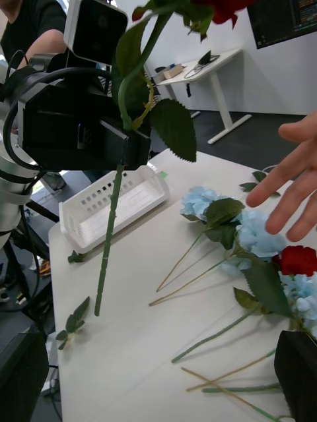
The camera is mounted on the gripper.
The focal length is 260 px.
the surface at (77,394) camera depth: 0.49m.
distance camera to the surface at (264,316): 0.45m.
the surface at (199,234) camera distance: 0.69m.
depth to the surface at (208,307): 0.51m.
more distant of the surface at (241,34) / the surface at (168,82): The surface at (168,82).
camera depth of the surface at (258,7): 1.57m.
